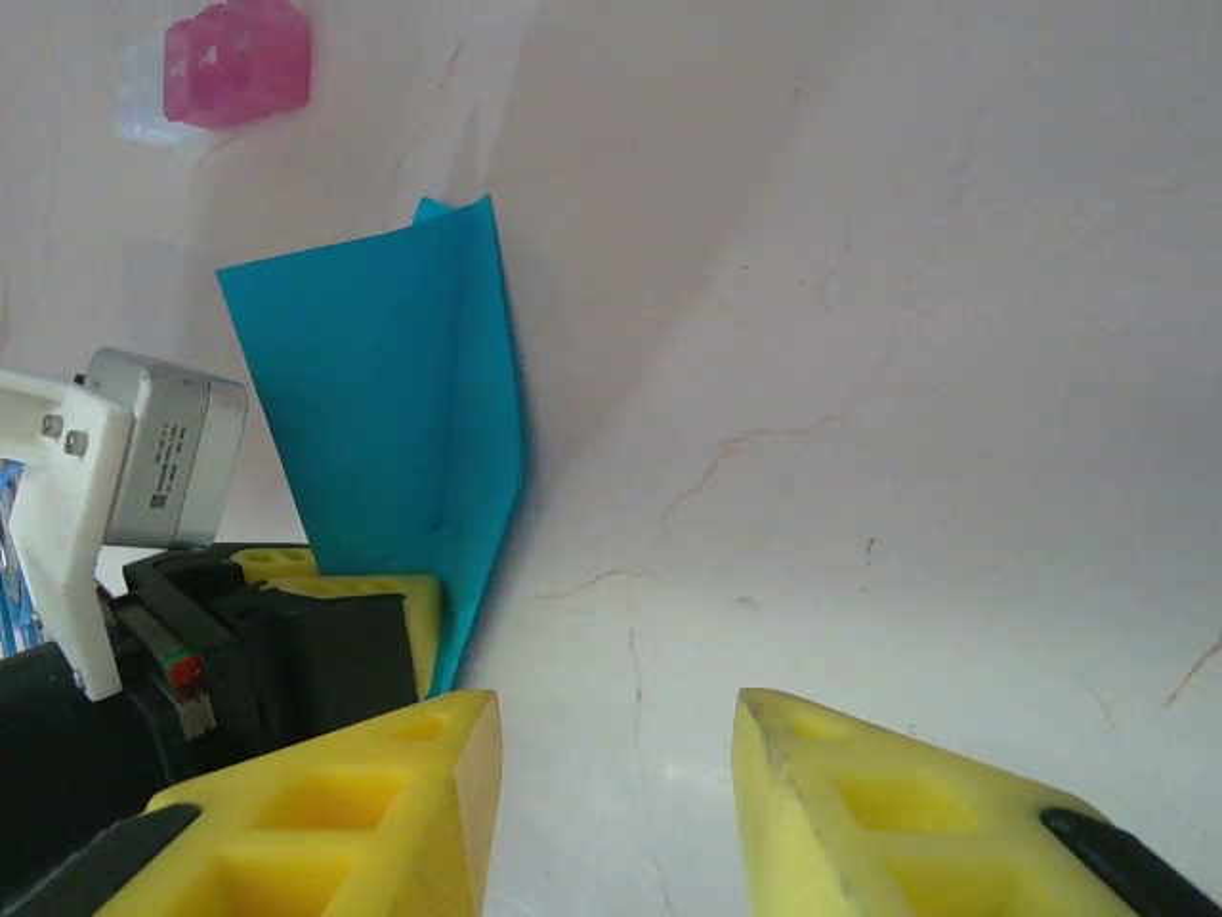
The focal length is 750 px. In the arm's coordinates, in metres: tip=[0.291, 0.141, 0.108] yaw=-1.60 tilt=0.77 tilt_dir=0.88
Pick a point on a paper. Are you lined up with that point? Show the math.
Paper: at (375, 339)
Spot straight below the gripper: (874, 598)
Offset right in the picture ≈ -0.148 m
Offset up in the picture ≈ 0.067 m
Picture right, in the arm's axes = (cos(yaw), sin(yaw)) = (cos(-1.60), sin(-1.60)) = (-0.029, -1.000)
Picture up, in the arm's axes = (-sin(yaw), cos(yaw)) = (1.000, -0.029)
Move = offset right × picture right + offset up × picture up = -0.148 × (-0.029, -1.000) + 0.067 × (1.000, -0.029) = (0.071, 0.146) m
Target = tip + move = (0.291, 0.141) + (0.071, 0.146) = (0.362, 0.287) m
Distance to move = √(0.071² + 0.146²) = 0.162 m
Lined up (within 0.02 m)? 0.162 ≥ 0.02, so no
